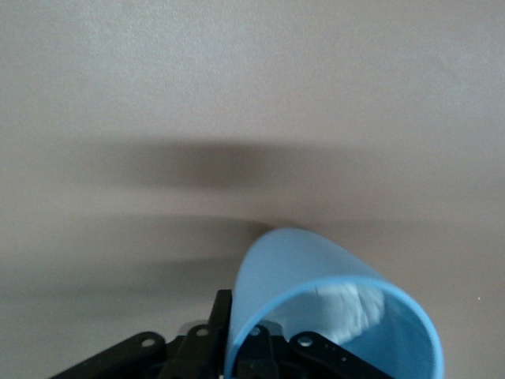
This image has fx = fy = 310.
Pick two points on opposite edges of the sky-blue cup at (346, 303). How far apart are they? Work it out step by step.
True span ≈ 9.1 cm
Endpoints: (233, 303), (417, 303)
Span in the image = 417 − 233 = 184 px
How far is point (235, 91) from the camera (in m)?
0.19
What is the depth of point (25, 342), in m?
0.22
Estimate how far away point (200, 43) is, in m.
0.18
